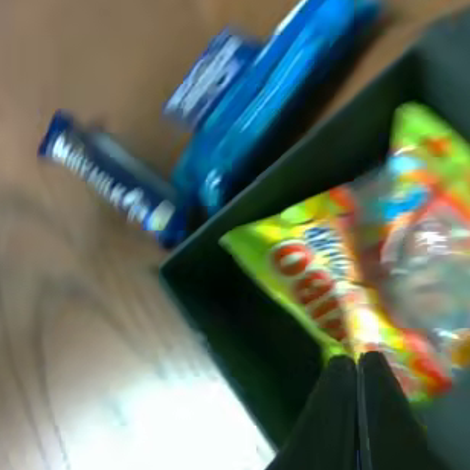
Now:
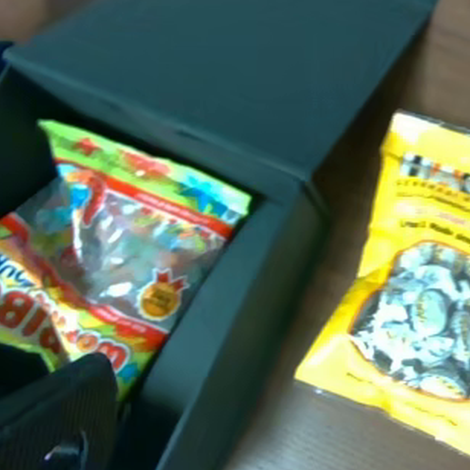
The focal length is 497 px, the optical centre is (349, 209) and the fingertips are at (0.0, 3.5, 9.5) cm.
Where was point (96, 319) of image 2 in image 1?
[401, 342]
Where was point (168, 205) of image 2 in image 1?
out of view
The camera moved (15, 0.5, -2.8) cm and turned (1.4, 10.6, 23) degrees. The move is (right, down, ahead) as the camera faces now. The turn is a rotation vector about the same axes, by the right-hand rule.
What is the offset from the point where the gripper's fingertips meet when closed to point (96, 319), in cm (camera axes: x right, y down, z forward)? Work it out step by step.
In image 1: (401, 342)
Lens distortion: small
With the camera's turn undone = (401, 342) rotated by (-1.4, -10.6, -23) degrees = (361, 341)
Parallax in x = 361 - 96 = 265 px
Pixels from centre = 361 - 349 = 12 px
Depth = (focal length * move right - pixels from centre * move ahead) / parallax = (497 * 15 - 12 * (-2.8)) / 265 = (7455 - (-33.6)) / 265 = 7488.6 / 265 = 28.3 cm
Right of the camera = (x - centre x) * depth / focal length = (96 - 349) * 28.3 / 497 = -14.4 cm
Down from the camera = (y - centre y) * depth / focal length = (319 - 209) * 28.3 / 497 = 6.3 cm
Offset = (right, down, depth) - fingertips = (-14.4, 6.3, 28.3) - (0.0, 3.5, 9.5) = (-14.4, 2.8, 18.8) cm
Between the fingers? no
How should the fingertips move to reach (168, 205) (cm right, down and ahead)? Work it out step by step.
In image 1: out of view, so can't triangulate
Depth by eye ~ 31.0 cm
Right of the camera = (x - centre x) * depth / focal length = (168 - 349) * 31.0 / 497 = -11.3 cm
Down from the camera = (y - centre y) * depth / focal length = (205 - 209) * 31.0 / 497 = -0.2 cm
Offset = (right, down, depth) - fingertips = (-11.3, -0.2, 31.0) - (0.0, 3.5, 9.5) = (-11.3, -3.7, 21.5) cm
Between the fingers? no
